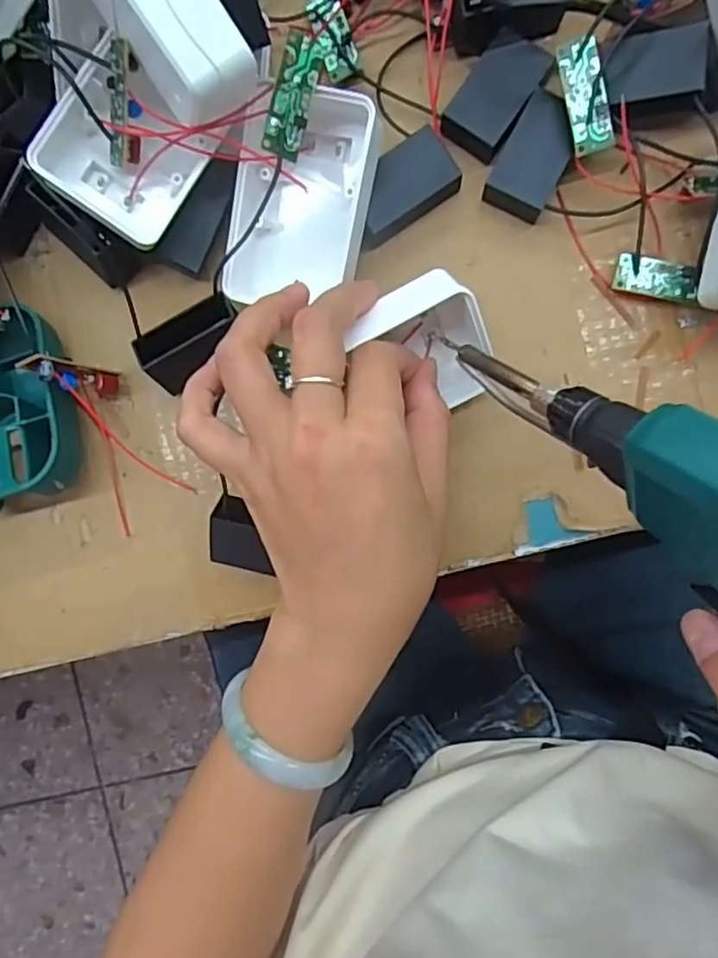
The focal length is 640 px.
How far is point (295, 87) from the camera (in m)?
0.251
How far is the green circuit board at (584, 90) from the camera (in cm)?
27.3
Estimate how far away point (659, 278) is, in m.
0.284
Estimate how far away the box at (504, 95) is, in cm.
29.1
